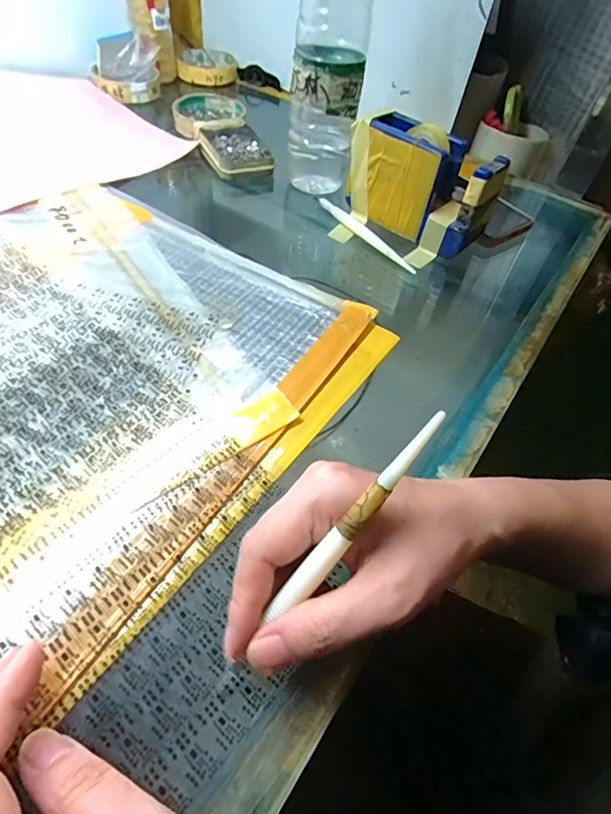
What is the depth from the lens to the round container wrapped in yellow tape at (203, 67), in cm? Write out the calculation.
Edges: (176, 64), (237, 72)
Real size across the line of sight: about 8.8 cm
Apparent size = sqrt((237 - 176)^2 + (72 - 64)^2) = 62 px
Focal length: about 460 px
Distance = focal length * real size / apparent size = 460 * 8.8 / 62 = 65.3 cm
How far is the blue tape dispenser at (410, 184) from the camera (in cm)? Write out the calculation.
Edges: (408, 116), (409, 241)
Real size across the line of sight: about 11.5 cm
Apparent size = sqrt((409 - 408)^2 + (241 - 116)^2) = 125 px
Distance = focal length * real size / apparent size = 460 * 11.5 / 125 = 42.3 cm
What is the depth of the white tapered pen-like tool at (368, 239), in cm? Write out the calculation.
Edges: (318, 201), (414, 268)
Real size across the line of sight: about 10.8 cm
Apparent size = sqrt((414 - 318)^2 + (268 - 201)^2) = 117 px
Distance = focal length * real size / apparent size = 460 * 10.8 / 117 = 42.5 cm
